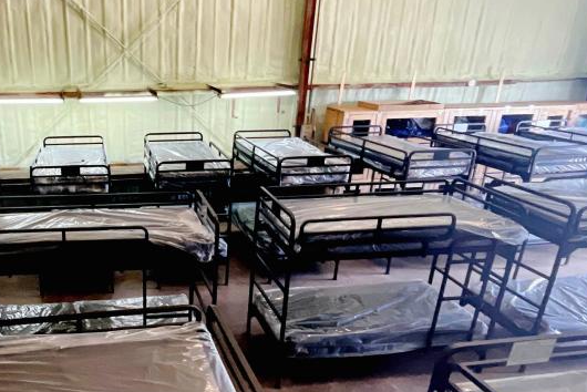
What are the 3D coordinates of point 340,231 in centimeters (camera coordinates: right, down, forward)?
(29, 26, 325)

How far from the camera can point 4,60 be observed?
18.9 ft

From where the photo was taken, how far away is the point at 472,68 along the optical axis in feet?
26.9

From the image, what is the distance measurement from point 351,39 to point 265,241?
4468 mm

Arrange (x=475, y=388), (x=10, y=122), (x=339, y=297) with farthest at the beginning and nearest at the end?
(x=10, y=122), (x=339, y=297), (x=475, y=388)

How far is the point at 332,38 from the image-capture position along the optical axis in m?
7.25

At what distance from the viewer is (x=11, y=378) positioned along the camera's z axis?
6.08 feet

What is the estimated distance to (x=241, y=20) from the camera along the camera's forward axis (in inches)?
266

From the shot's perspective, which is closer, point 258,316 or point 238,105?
point 258,316

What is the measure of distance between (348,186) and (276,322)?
4.90 ft

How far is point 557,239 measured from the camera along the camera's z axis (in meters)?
3.87

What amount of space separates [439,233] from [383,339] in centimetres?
93

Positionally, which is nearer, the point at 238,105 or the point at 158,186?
the point at 158,186

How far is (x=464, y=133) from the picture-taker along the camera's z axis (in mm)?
6700

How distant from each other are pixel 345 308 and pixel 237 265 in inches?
67.6

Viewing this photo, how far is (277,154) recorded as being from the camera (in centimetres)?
539

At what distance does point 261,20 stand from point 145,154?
104 inches

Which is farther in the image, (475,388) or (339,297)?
(339,297)

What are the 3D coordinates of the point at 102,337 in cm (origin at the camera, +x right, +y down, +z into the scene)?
(-100, 74, 222)

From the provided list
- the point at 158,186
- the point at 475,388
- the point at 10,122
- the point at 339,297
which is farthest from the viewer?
the point at 10,122

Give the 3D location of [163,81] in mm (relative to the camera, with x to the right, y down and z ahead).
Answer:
(-1938, -1672, 6605)

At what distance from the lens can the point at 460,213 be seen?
383cm

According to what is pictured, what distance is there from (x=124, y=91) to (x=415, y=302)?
481 cm
